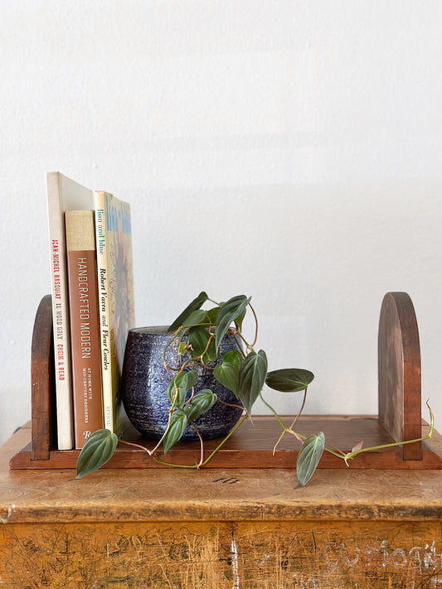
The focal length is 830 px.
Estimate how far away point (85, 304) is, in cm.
91.7
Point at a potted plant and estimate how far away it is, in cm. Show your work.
Position in the image: (225, 371)
Edges: (86, 441), (432, 416)
Apparent size = √((432 - 86)² + (441 - 416)²) = 347 px
Real size ≈ 36.9 cm
Depth = focal length · real size / apparent size = 830 · 36.9 / 347 = 88.3 cm
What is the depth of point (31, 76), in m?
1.18
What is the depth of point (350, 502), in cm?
80.2
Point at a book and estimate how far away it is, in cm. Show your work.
Position in the image: (56, 211)
Edges: (61, 174), (61, 447)
Apparent size = 447 - 174 = 273 px
Real size ≈ 30.1 cm
Depth = focal length · real size / apparent size = 830 · 30.1 / 273 = 91.5 cm
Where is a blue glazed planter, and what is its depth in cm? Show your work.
Position in the image: (157, 381)
Edges: (124, 354), (230, 430)
Apparent size = √((230 - 124)² + (430 - 354)²) = 130 px
Real size ≈ 14.5 cm
Depth = focal length · real size / apparent size = 830 · 14.5 / 130 = 92.6 cm
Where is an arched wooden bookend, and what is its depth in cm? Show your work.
Position in the image: (399, 372)
Edges: (395, 292), (407, 460)
Apparent size = √((407 - 395)² + (460 - 292)²) = 168 px
Real size ≈ 18.5 cm
Depth = focal length · real size / apparent size = 830 · 18.5 / 168 = 91.4 cm
